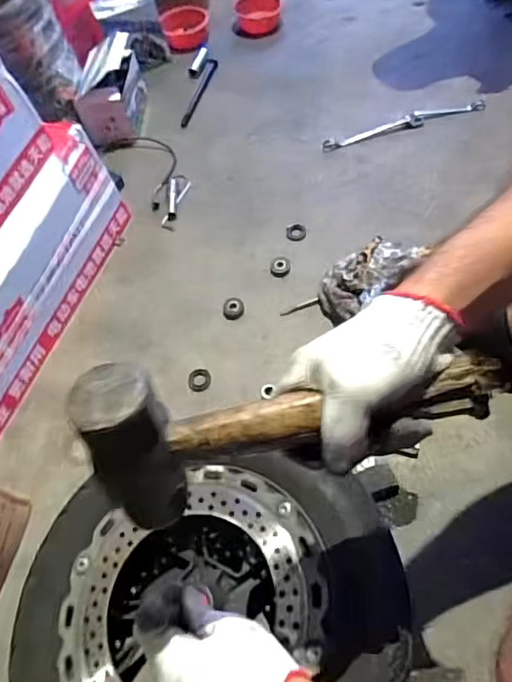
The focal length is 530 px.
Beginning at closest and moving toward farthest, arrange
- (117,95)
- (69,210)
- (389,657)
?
(389,657) → (69,210) → (117,95)

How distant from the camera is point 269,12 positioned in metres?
1.24

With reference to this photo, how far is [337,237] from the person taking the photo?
0.88 metres

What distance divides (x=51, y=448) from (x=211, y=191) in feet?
1.65

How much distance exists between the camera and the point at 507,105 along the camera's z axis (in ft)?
3.22

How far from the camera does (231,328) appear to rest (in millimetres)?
800

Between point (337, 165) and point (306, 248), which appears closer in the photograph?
point (306, 248)

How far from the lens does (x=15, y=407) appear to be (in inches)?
30.95

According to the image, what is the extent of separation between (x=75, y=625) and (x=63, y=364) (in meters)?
0.35

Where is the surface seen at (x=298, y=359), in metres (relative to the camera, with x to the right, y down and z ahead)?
(0.028, 0.011, 0.348)

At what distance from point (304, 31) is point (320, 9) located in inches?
5.07

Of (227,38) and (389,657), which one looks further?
(227,38)

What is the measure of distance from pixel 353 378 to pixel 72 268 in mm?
649

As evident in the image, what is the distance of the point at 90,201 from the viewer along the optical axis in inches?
33.03

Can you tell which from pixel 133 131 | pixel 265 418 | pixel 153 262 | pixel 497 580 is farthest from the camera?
pixel 133 131

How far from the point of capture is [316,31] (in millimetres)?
1181

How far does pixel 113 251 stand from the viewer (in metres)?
0.91

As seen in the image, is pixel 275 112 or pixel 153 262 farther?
pixel 275 112

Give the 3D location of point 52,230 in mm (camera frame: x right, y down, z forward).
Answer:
(-294, -163, 775)

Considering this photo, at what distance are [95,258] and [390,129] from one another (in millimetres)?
602

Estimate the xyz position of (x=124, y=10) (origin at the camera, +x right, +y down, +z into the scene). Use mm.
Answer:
(-282, -712, 1102)

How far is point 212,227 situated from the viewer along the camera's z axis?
903 mm

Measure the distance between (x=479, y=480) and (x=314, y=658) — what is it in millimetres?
299
